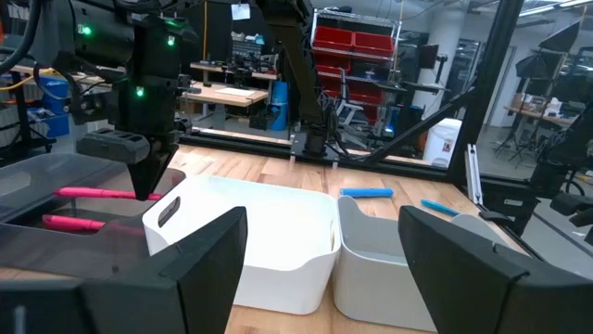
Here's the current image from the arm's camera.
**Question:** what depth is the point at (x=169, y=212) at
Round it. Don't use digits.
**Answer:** thirty-three centimetres

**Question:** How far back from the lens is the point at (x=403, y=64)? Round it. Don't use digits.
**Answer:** three hundred seventy-seven centimetres

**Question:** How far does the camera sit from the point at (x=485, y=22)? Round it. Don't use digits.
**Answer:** three hundred seventy-seven centimetres

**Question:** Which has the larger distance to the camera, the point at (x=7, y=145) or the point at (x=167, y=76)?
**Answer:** the point at (x=7, y=145)

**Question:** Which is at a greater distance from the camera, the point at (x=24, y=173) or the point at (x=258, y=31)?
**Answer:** the point at (x=258, y=31)

